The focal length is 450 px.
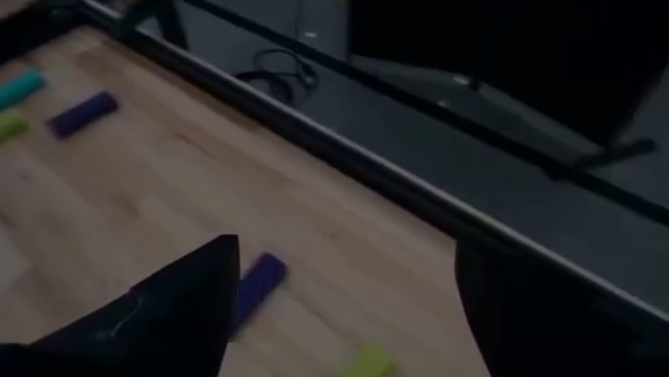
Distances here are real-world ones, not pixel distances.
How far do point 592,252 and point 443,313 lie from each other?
120.8 cm

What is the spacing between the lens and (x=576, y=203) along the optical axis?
1.474m

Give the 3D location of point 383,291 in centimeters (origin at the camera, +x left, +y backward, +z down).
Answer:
(-3.9, -37.3, 8.4)

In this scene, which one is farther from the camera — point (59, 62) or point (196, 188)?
point (59, 62)

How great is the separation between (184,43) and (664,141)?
5.655 feet

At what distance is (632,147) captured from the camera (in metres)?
1.621

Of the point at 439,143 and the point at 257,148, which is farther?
the point at 439,143

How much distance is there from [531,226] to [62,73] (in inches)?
51.94

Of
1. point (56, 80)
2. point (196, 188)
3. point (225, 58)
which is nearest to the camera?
point (196, 188)

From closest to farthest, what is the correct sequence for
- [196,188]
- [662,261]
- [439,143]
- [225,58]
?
[196,188] < [662,261] < [439,143] < [225,58]

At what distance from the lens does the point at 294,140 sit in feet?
1.538

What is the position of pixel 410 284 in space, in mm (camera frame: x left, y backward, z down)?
(-63, -378, 80)

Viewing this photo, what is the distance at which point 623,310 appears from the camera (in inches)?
2.81

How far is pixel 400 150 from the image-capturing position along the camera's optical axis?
1.603 meters

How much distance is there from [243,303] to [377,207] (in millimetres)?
154

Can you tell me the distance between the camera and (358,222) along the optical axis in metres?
0.414

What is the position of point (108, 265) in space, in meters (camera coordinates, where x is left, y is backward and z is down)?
(0.197, -0.378, 0.067)

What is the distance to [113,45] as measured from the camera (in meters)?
0.574

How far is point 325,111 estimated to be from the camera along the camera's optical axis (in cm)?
171.8

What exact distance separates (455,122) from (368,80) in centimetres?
39.7

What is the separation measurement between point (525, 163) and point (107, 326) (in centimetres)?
166.7

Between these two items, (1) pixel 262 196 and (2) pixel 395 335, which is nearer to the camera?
(2) pixel 395 335

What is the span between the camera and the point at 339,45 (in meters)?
1.985
